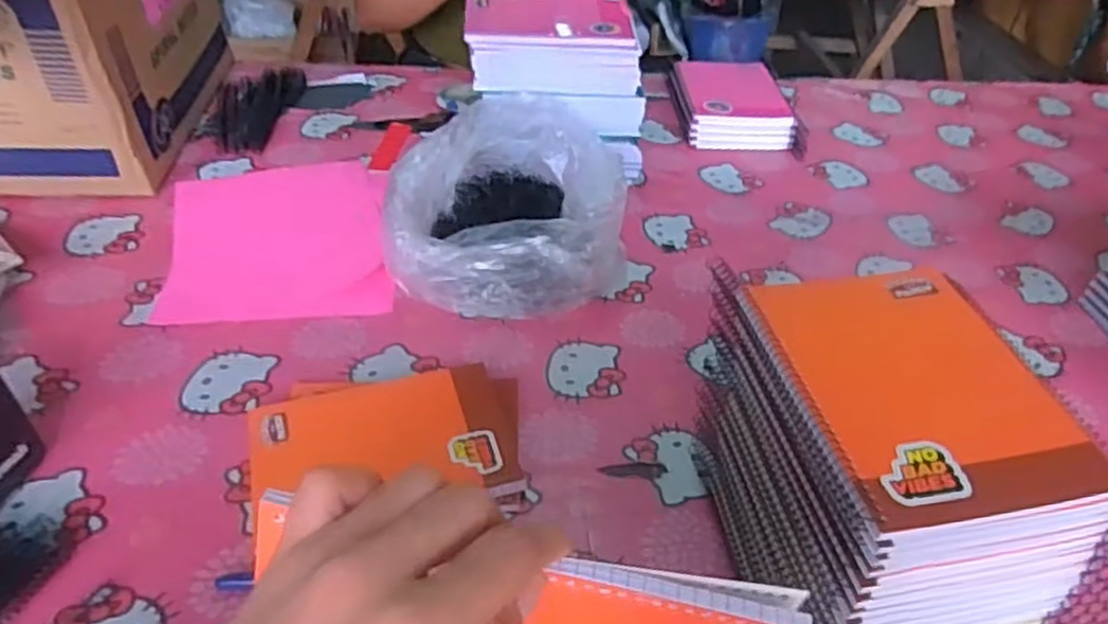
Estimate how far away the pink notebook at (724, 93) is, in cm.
120.7
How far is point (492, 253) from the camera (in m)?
0.804
